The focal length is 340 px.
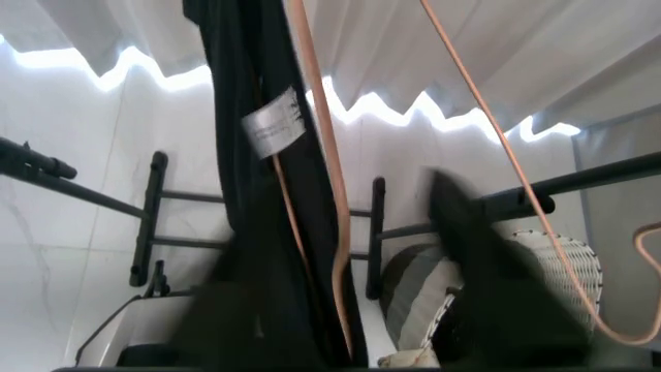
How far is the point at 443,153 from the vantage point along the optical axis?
1.172 metres

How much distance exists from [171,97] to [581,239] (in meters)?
1.545

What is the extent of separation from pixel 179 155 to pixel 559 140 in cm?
139.7

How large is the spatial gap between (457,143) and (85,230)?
121.2 cm

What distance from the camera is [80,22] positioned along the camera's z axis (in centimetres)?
83.5

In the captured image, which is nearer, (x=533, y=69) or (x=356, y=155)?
(x=533, y=69)

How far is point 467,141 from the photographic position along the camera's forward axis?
1194 millimetres

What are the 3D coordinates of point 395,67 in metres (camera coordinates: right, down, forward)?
(0.186, -0.323, 0.903)

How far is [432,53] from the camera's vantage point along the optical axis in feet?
2.734

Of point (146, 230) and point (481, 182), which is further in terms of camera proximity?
point (481, 182)

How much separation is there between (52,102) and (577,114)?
5.541ft

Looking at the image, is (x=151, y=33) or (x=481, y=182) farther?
(x=481, y=182)

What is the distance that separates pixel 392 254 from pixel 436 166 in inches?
13.93

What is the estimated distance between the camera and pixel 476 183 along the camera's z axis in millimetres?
1187

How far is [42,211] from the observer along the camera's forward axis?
36.34 inches

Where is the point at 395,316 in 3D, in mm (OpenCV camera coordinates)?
(169, 322, 817)

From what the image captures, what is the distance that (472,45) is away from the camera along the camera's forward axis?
0.803 meters

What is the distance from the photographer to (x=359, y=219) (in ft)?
3.544

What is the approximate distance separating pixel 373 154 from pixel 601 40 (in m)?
0.649

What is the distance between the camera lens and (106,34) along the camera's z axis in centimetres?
90.9

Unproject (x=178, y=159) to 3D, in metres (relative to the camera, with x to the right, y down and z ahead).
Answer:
(-0.454, -0.081, 1.014)
